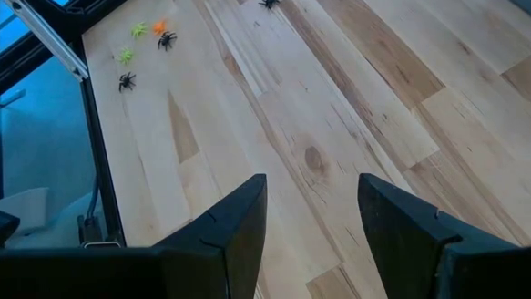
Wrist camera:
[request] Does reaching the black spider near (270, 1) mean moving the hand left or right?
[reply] Left
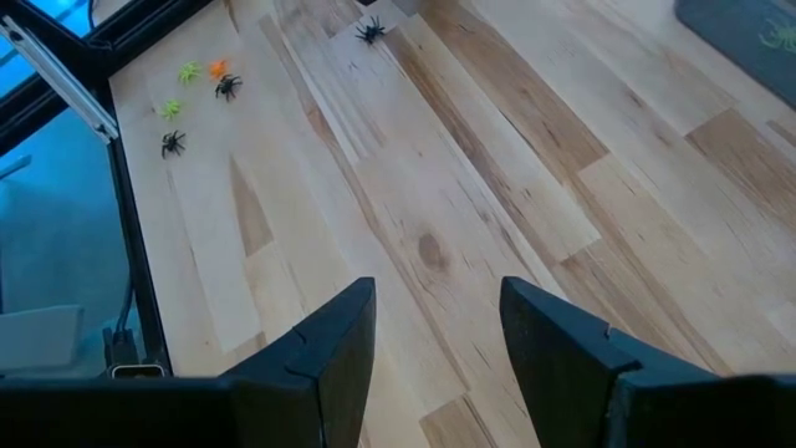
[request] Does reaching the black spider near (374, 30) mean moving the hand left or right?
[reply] Left
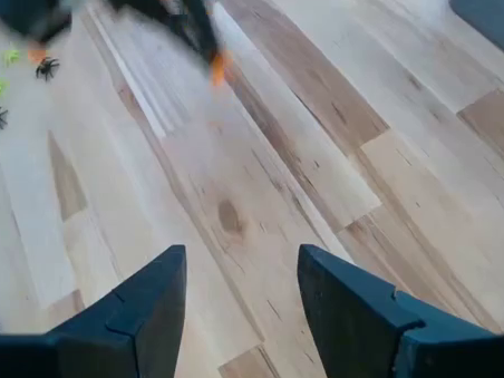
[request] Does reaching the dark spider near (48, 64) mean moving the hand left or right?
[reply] Left
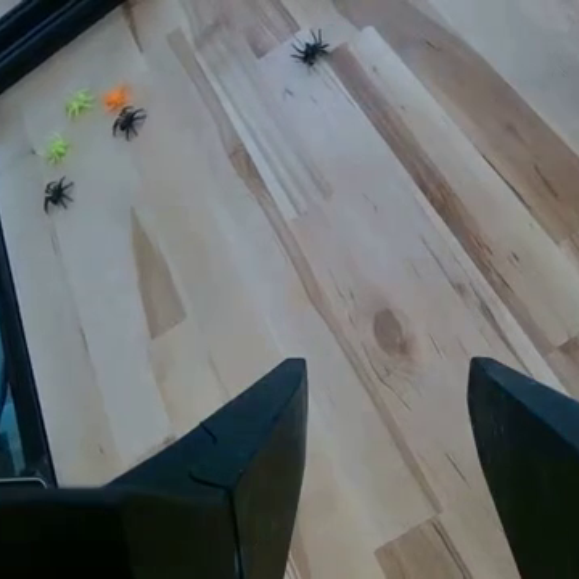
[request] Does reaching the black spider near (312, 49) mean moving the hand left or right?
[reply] Left
